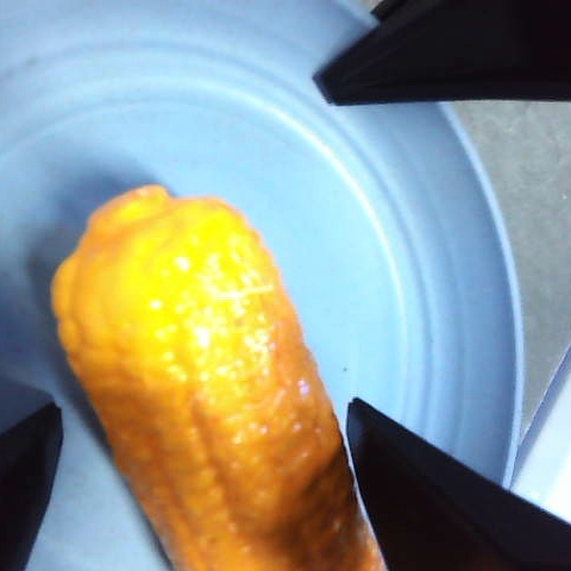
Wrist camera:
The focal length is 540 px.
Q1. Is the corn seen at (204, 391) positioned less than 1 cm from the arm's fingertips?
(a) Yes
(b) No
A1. (b) No

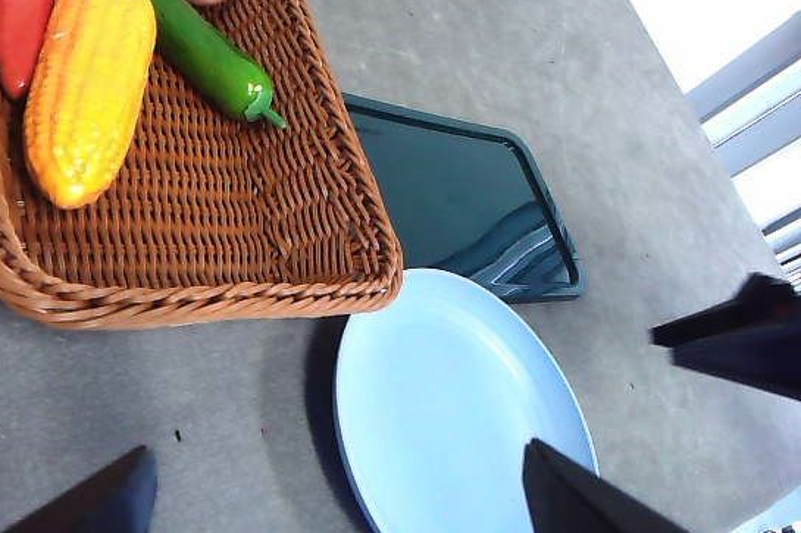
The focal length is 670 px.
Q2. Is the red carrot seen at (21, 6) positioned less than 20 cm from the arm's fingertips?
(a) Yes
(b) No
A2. (b) No

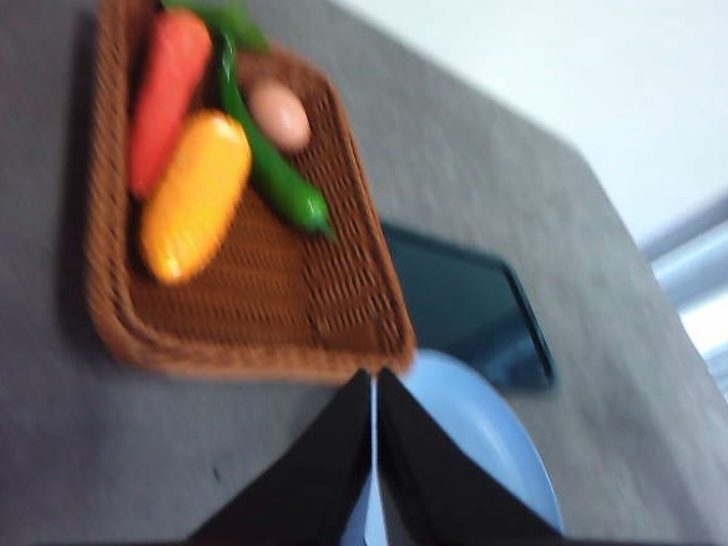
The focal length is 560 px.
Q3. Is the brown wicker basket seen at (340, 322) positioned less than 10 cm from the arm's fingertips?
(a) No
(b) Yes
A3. (a) No

